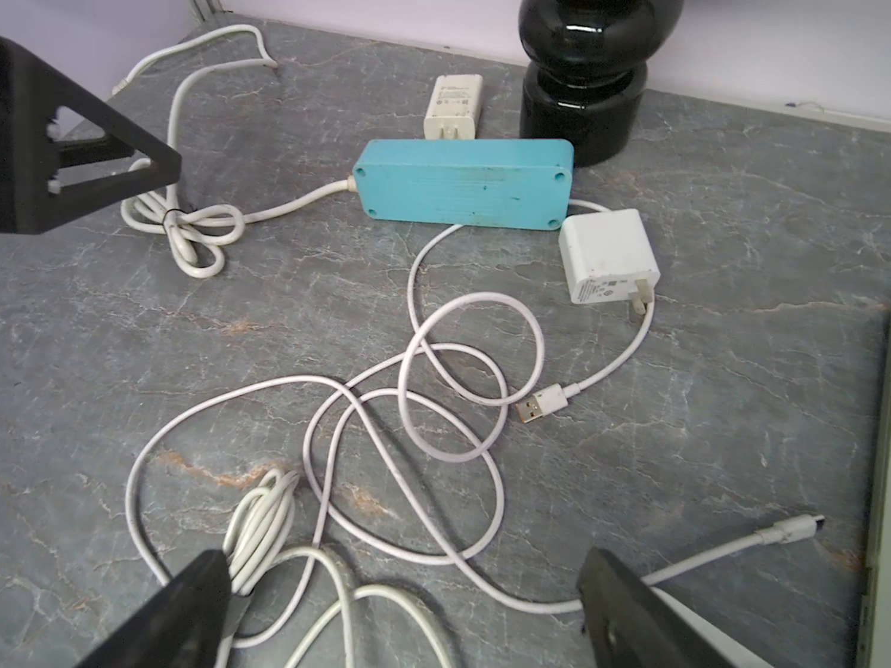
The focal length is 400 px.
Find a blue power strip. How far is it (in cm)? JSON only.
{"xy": [479, 182], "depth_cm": 27.6}
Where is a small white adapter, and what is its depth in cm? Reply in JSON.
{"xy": [455, 100], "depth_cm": 34.1}
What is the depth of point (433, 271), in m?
0.305
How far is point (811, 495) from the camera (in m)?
0.200
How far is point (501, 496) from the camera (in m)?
0.223
